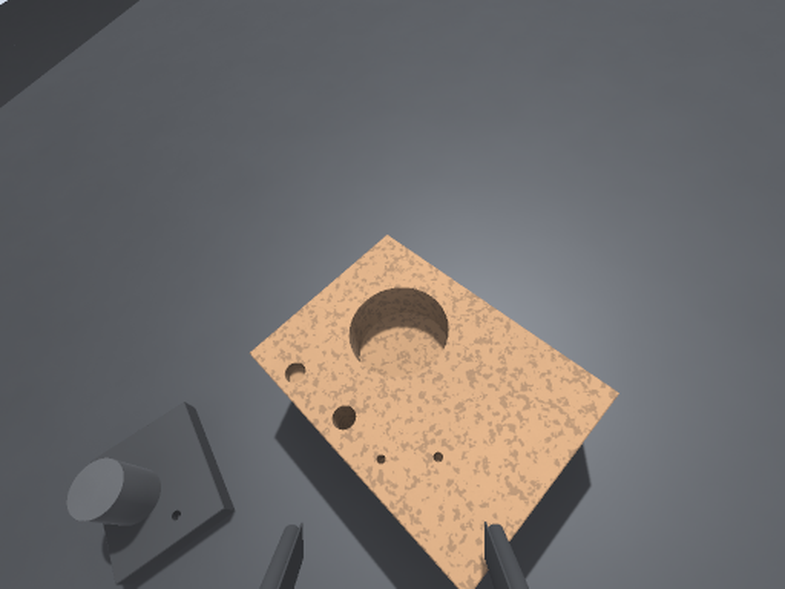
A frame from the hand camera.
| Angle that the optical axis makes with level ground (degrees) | 56 |
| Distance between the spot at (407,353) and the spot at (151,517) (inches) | 7 |
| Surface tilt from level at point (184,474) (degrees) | 0 |
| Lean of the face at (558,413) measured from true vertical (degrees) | 90 |
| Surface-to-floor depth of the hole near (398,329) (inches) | 1 |
